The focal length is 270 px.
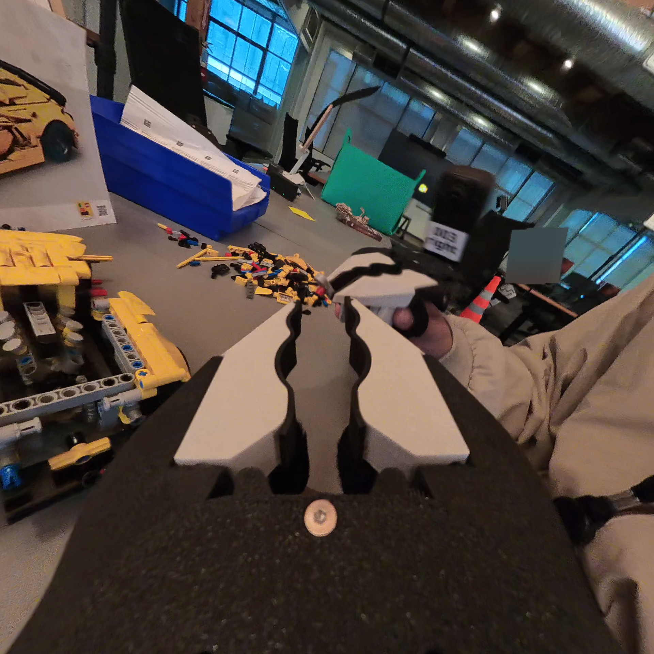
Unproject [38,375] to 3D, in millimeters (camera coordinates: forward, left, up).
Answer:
(149, 157, -27)

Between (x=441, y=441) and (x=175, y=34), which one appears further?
(x=175, y=34)

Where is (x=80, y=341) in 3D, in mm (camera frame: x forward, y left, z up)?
(168, 151, -9)

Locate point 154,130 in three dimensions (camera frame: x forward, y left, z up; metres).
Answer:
(0.515, 0.324, 0.369)

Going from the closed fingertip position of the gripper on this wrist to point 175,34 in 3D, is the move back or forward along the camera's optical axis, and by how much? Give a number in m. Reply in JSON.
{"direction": "forward", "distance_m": 0.937}

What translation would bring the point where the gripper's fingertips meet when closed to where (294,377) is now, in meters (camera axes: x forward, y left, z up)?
(0.135, 0.034, -0.068)

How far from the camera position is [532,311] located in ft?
10.248

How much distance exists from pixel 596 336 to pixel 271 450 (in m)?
0.400

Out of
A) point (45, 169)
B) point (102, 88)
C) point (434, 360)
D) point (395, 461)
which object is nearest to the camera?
point (395, 461)

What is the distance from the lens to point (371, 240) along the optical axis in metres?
1.084

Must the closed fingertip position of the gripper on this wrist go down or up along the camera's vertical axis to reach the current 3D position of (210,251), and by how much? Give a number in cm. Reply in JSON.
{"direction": "up", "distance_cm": 9.8}

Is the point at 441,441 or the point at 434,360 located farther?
the point at 434,360

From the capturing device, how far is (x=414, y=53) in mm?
4468

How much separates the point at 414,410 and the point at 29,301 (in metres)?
0.233

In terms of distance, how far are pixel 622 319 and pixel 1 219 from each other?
2.052 ft

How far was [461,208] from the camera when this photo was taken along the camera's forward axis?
0.241 m

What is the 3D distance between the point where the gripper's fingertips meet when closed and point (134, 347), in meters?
0.128

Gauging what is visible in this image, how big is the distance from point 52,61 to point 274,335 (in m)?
0.387

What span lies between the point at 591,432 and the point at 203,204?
1.804ft

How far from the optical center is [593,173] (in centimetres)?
466.4

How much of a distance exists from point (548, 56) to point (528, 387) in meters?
5.477

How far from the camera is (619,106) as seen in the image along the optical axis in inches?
139.98

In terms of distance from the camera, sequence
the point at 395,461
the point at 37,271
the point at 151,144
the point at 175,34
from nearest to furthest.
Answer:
the point at 395,461 < the point at 37,271 < the point at 151,144 < the point at 175,34

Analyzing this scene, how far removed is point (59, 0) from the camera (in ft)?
0.962

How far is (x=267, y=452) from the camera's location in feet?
0.222

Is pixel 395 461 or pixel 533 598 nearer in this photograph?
pixel 533 598

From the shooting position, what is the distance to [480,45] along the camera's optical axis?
3.855 meters
